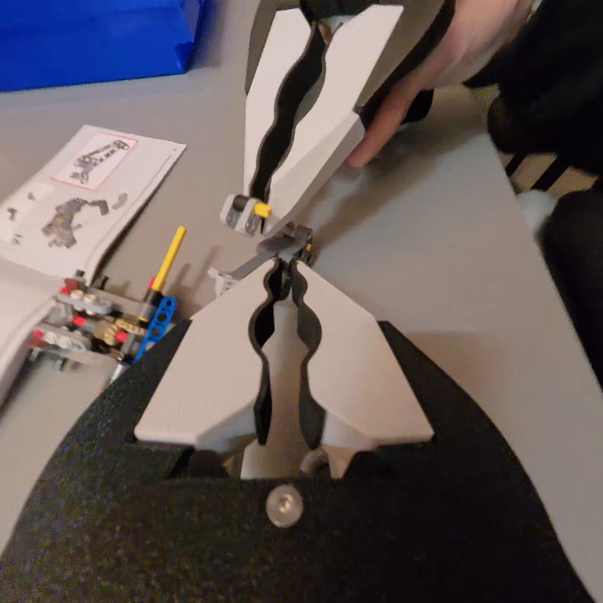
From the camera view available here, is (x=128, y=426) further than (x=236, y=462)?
No

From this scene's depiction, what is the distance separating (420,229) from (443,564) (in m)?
0.182

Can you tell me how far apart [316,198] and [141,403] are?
0.177m

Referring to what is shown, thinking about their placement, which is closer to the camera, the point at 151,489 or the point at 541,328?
the point at 151,489

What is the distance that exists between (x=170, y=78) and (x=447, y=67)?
0.249 meters

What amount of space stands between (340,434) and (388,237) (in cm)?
15.3

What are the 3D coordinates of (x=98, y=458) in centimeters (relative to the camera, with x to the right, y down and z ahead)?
(-4.0, 3.1, 5.9)

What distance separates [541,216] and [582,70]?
128 mm

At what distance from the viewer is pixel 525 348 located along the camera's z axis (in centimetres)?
16.5

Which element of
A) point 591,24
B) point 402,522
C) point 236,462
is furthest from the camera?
point 591,24

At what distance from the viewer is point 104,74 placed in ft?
0.890

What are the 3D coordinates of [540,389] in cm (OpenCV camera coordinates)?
(11.7, 4.3, 15.7)

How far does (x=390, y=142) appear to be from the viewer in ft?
0.751

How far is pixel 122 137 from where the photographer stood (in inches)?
9.68

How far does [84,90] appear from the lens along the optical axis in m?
0.275

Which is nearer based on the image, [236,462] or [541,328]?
[236,462]

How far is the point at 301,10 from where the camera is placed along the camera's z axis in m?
0.138

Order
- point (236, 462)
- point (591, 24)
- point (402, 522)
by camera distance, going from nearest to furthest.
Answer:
point (402, 522) < point (236, 462) < point (591, 24)

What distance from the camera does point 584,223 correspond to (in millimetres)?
205

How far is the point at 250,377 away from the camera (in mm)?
77

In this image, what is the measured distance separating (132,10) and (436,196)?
0.270m

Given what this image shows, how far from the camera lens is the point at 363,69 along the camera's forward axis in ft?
0.396

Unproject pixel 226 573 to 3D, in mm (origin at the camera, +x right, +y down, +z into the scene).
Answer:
(-11, 38, 43)
